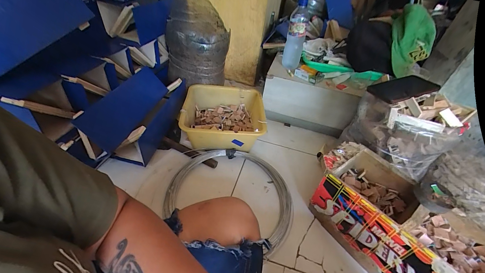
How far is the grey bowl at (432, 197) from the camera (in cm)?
41.1
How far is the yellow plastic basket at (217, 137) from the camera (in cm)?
76.7
